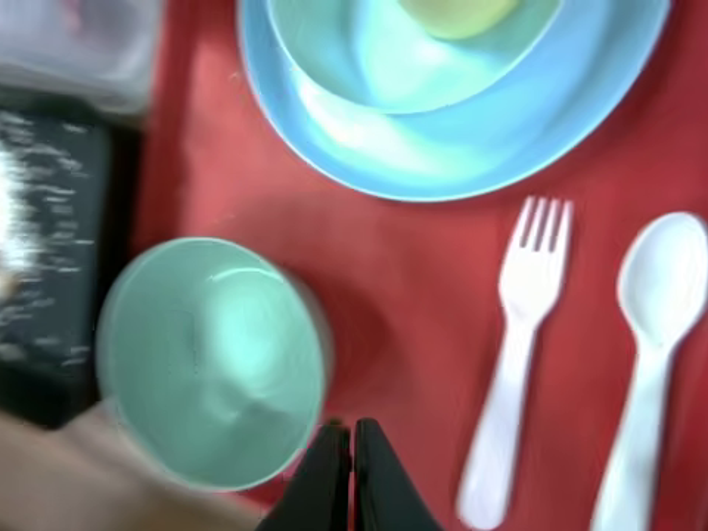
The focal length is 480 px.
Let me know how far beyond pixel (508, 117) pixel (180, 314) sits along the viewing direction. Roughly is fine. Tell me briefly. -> Pixel (180, 314) sits 0.05 metres further back.
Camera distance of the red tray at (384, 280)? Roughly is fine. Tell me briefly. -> Close to 0.24 metres.
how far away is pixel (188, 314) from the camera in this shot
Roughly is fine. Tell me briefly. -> It's 0.27 metres away.
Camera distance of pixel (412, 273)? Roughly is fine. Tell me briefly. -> Close to 0.24 metres.
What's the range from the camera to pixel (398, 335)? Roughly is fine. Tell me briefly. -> 0.24 metres or so.
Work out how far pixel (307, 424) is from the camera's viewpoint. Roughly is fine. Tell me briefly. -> I'd say 0.24 metres.
